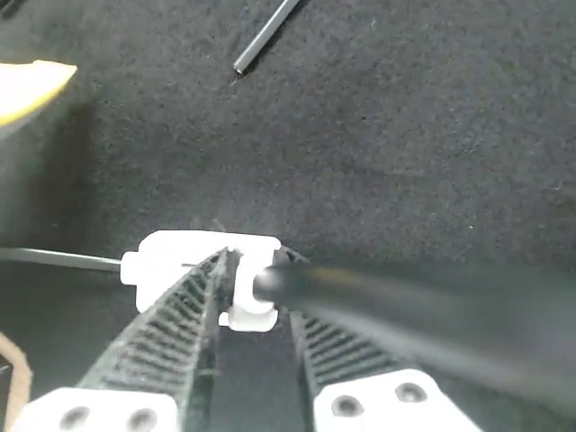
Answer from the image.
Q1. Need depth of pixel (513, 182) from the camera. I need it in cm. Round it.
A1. about 14 centimetres

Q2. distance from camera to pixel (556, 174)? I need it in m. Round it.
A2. about 0.14 metres

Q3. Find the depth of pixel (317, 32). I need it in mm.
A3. about 146 millimetres

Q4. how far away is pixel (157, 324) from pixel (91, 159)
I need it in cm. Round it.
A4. about 9 centimetres

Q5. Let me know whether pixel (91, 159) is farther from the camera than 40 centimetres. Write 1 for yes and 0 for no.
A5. 0

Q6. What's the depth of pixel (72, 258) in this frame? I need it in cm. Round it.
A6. about 15 centimetres

